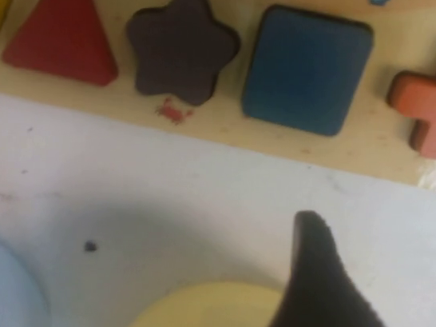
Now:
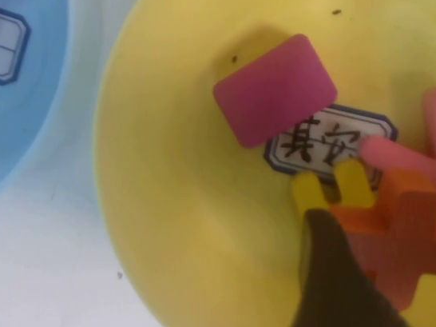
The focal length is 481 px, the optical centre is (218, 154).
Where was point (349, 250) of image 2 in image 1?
on the gripper
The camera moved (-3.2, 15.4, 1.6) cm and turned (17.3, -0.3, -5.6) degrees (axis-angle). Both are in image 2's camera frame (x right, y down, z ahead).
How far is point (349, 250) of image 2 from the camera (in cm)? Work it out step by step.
Same point in image 1: it moves with the camera, so can't triangulate
Depth ~ 9.3 cm
